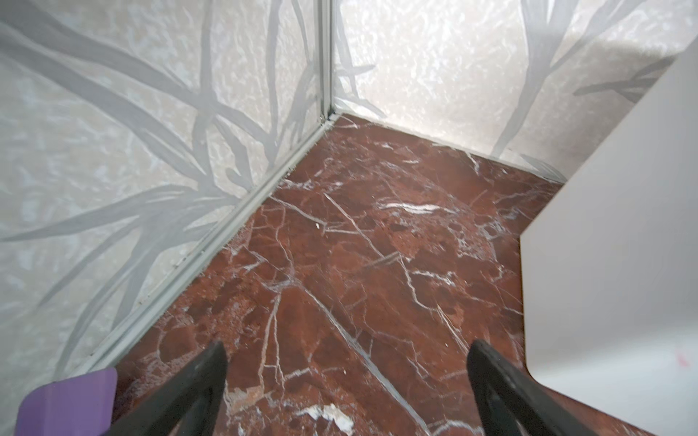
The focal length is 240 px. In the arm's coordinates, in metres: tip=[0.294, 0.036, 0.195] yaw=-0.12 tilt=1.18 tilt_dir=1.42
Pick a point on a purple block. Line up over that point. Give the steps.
Purple block: pixel (68, 404)
Going straight down, the gripper lands at: (332, 410)
Offset right in the picture ≈ -0.227 m
Offset up in the picture ≈ 0.003 m
Picture right, in the arm's axes = (cos(yaw), sin(yaw)) = (cos(-0.12), sin(-0.12)) = (0.993, -0.120)
Picture up, in the arm's axes = (-sin(yaw), cos(yaw)) = (0.120, 0.993)
Move = offset right × picture right + offset up × picture up = -0.227 × (0.993, -0.120) + 0.003 × (0.120, 0.993) = (-0.225, 0.030) m
New position = tip + move = (0.294, 0.036) + (-0.225, 0.030) = (0.069, 0.066) m
Length of the move = √((-0.225)² + 0.030²) = 0.227 m
Lined up before the move (within 0.02 m)? 0.227 ≥ 0.02, so no
